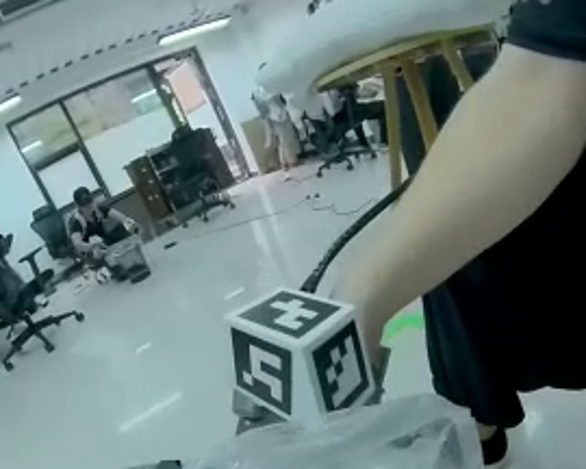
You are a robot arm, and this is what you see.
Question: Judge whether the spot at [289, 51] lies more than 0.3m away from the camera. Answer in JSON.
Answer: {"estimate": true}

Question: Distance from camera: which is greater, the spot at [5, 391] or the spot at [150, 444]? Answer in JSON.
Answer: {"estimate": "spot at [5, 391]"}

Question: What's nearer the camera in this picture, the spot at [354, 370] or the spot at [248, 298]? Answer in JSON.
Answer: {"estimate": "spot at [354, 370]"}

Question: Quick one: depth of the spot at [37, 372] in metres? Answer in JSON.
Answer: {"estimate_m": 1.39}

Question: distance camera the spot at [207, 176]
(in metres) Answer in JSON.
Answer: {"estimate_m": 4.15}

